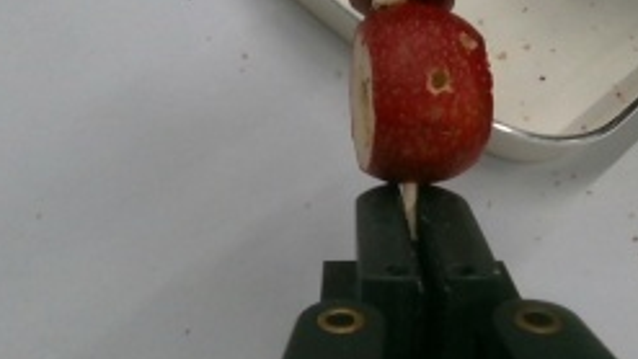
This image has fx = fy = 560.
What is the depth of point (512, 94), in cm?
17.7
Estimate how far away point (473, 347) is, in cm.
7.4
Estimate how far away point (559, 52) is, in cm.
19.0
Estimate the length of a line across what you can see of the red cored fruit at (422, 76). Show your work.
Real size ≈ 2.6 cm
Edge pixels: (422, 6), (422, 182)
Size in pixels = 182 - 6 = 176 px
